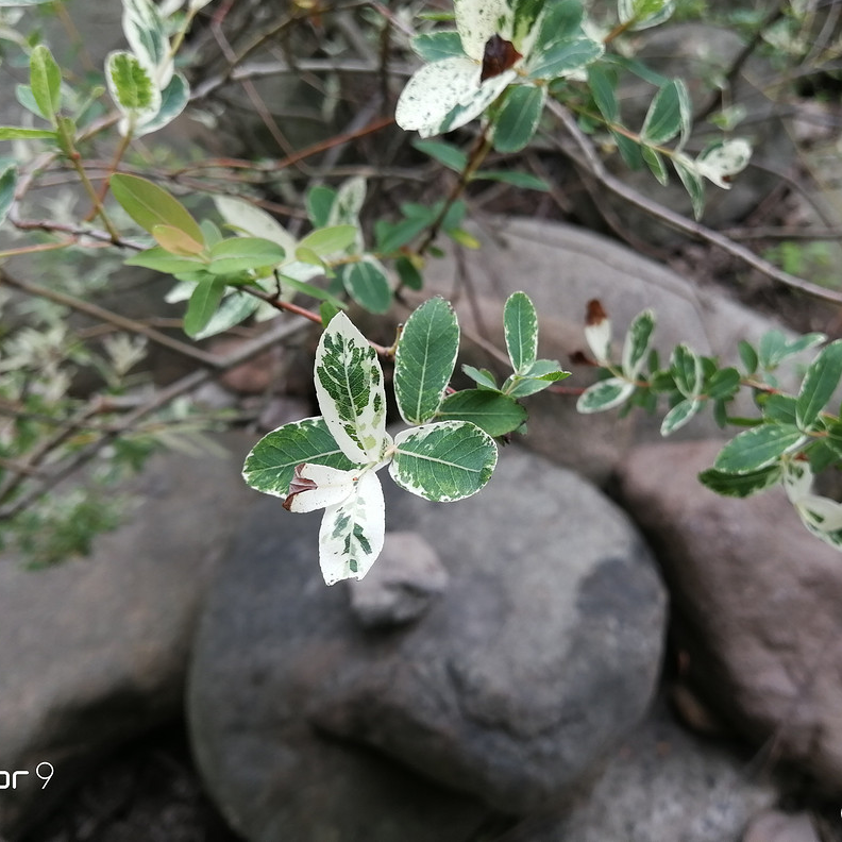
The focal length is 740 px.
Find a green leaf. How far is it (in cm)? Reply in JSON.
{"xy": [351, 391], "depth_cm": 18.5}
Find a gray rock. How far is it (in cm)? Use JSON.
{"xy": [563, 307], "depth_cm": 57.2}
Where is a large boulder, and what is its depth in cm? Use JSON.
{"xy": [803, 638], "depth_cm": 49.9}
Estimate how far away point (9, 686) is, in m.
0.486
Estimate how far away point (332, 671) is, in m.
0.442
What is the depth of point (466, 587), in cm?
45.7
